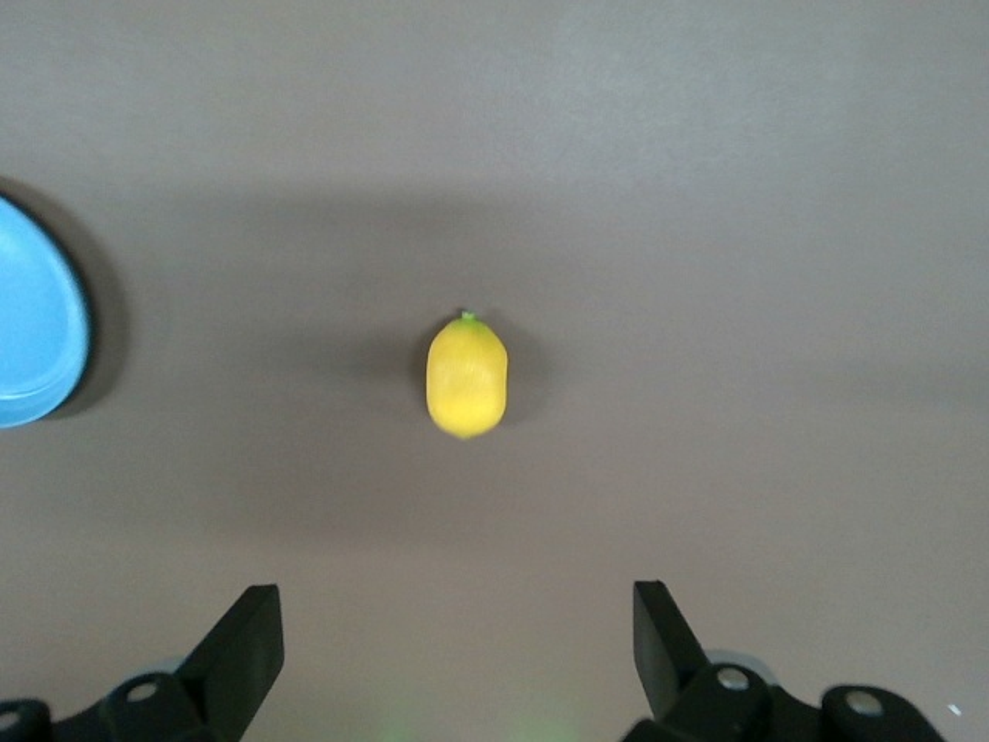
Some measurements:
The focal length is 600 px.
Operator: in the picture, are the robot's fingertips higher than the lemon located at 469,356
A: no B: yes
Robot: A
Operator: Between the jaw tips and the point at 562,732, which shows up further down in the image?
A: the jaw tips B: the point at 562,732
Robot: B
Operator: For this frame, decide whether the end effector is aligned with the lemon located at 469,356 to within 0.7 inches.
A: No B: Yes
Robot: A
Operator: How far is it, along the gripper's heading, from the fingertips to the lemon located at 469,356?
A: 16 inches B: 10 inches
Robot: B
